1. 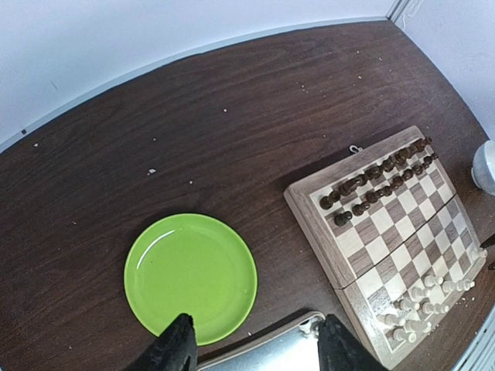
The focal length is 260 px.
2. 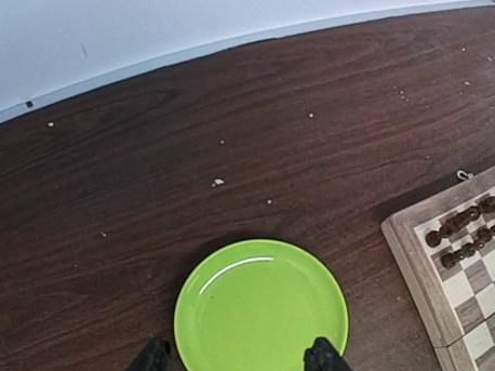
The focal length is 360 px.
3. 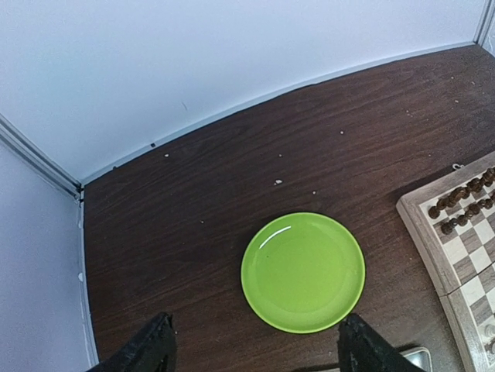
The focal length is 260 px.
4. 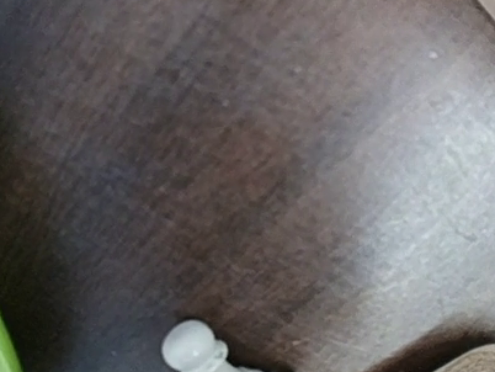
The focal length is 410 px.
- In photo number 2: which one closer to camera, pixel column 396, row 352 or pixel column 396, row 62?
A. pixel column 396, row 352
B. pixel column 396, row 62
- A
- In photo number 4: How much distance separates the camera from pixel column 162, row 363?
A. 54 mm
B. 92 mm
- B
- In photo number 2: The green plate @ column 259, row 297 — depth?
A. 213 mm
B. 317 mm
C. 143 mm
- B
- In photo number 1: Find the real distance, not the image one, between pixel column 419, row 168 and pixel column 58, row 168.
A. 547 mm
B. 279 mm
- A
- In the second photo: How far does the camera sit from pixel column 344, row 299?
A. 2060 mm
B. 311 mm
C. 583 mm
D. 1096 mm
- B
